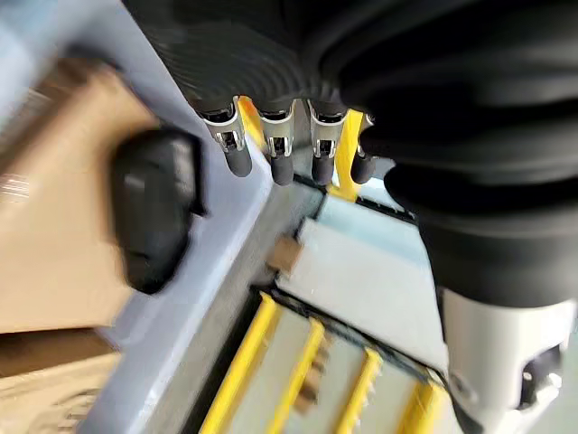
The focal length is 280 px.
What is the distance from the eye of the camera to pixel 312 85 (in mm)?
77

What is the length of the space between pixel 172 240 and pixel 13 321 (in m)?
0.19

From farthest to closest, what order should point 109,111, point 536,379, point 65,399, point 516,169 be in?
point 65,399 > point 109,111 > point 536,379 > point 516,169

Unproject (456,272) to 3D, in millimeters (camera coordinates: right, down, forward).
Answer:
(36, 9, 64)

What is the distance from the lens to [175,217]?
1.345ft

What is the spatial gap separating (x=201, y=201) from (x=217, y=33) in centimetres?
40.9

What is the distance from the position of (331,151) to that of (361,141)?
8.5 centimetres

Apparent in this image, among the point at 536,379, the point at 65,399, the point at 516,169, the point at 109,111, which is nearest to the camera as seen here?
the point at 516,169

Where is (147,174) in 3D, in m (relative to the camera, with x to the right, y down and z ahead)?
(-0.174, -0.070, 0.335)

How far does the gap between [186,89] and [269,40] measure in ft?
0.13

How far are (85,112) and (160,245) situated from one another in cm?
19.0

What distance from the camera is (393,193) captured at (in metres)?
0.07

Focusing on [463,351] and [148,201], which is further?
[148,201]

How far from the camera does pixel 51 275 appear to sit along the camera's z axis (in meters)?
0.29

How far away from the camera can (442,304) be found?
7.6cm

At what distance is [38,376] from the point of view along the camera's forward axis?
30.6cm

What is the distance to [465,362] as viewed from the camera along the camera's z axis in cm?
7.6

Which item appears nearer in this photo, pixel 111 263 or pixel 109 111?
pixel 109 111

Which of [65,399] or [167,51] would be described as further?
[65,399]

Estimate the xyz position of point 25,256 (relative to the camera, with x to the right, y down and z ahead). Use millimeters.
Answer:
(-246, 21, 258)

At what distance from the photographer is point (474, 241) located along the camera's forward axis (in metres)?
0.06

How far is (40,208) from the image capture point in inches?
10.03

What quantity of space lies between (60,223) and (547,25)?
1.168ft
